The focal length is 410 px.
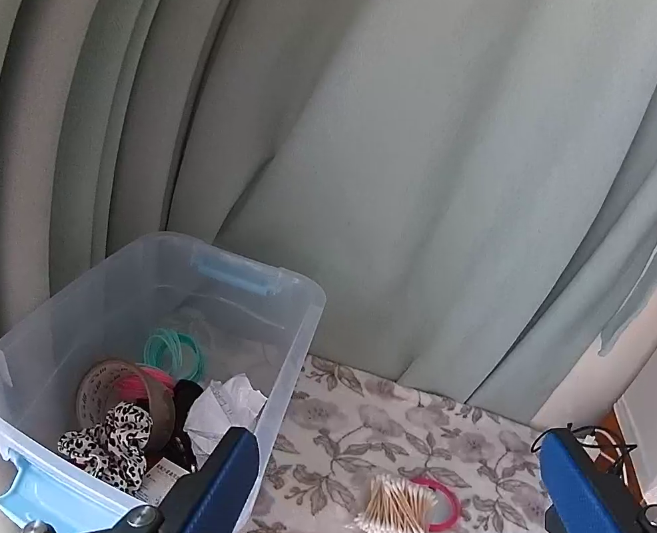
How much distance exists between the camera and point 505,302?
442 mm

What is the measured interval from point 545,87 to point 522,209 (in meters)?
0.136

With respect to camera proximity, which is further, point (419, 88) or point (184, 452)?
point (419, 88)

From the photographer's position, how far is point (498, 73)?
0.350 metres

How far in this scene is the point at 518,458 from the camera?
0.476 m

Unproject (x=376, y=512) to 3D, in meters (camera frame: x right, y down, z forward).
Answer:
(0.040, 0.237, 0.342)

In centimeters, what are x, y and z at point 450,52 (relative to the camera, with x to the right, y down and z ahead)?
(10.8, -21.3, 34.7)

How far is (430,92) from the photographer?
368 millimetres

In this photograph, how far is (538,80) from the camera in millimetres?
342

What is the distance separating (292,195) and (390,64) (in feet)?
0.576

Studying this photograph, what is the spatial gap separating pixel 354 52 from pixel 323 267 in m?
0.246

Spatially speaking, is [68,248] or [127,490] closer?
[127,490]

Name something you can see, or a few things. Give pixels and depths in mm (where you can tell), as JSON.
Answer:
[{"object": "clear plastic bin", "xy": [291, 358]}, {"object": "curtain", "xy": [398, 98], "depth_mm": 374}]

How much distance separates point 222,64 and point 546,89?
0.338 meters

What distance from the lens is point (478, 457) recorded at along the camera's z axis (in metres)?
0.463

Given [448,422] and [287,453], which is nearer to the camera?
[287,453]

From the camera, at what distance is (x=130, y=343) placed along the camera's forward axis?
0.399 m

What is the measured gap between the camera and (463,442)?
1.585 ft
